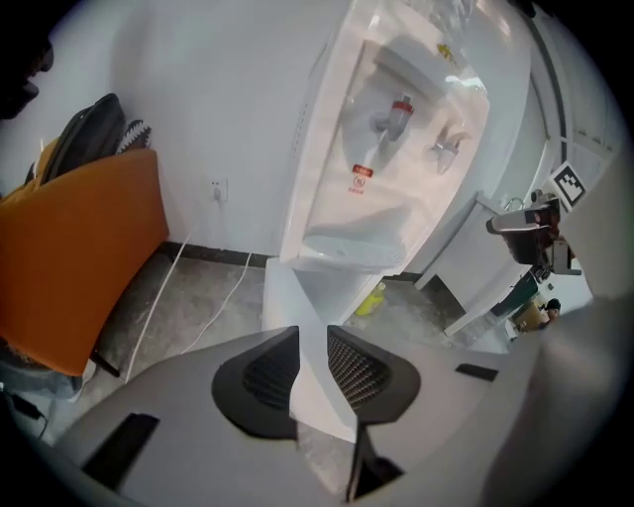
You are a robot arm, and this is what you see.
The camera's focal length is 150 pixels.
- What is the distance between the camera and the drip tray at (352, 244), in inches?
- approx. 10.6 inches
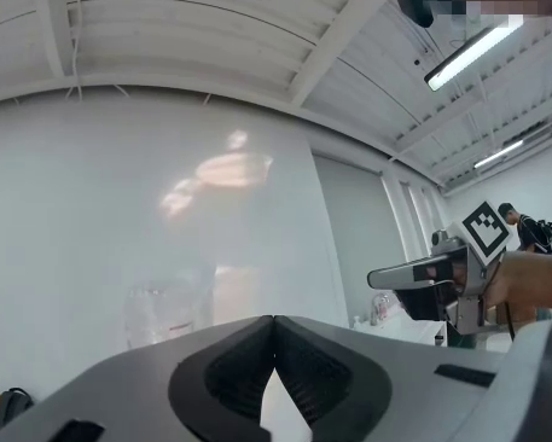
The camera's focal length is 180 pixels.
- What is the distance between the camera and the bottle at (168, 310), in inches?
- approx. 20.2 inches
